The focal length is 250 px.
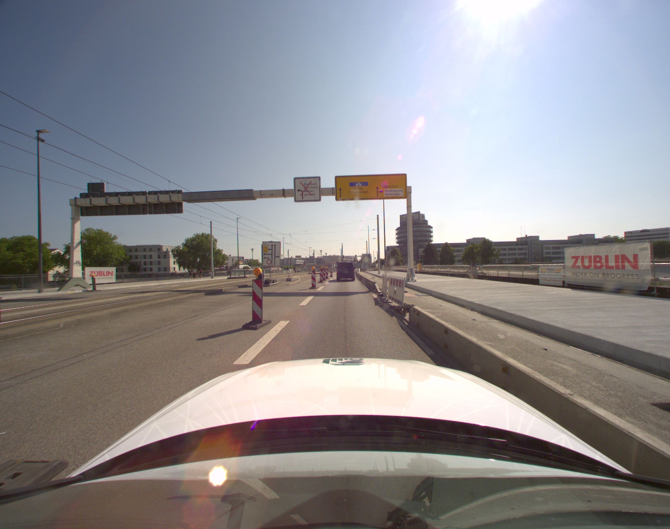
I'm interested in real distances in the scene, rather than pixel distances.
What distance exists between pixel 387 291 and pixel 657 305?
7.53m

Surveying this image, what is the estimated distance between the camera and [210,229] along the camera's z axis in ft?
140

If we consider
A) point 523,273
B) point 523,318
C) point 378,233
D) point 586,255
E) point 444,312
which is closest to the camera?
point 523,318

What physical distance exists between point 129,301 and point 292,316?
25.4 ft

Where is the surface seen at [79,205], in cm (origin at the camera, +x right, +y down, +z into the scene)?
(-2232, -485, 2151)

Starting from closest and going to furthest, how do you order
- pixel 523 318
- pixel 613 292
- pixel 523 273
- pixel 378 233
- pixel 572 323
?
pixel 572 323
pixel 523 318
pixel 613 292
pixel 523 273
pixel 378 233

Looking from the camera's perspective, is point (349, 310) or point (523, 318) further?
point (349, 310)

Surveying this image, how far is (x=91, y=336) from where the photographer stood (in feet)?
17.8

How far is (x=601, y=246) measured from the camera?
1035cm

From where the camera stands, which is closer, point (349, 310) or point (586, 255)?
point (349, 310)

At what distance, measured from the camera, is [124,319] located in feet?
23.4

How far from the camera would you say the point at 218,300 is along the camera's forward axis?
35.7 ft

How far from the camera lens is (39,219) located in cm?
1902

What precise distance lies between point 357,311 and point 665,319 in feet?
23.0

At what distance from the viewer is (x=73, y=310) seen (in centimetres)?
817

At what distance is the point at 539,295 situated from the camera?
9381mm

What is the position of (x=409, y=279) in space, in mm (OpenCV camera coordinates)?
(5889, 1351, 21323)

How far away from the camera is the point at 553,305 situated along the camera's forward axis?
743 centimetres

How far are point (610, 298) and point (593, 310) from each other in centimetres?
240

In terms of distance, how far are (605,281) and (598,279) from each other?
0.28m

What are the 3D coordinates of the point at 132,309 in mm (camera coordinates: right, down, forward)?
(-6983, 1535, 8464)

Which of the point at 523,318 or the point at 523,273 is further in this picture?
the point at 523,273

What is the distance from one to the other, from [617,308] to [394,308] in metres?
5.82
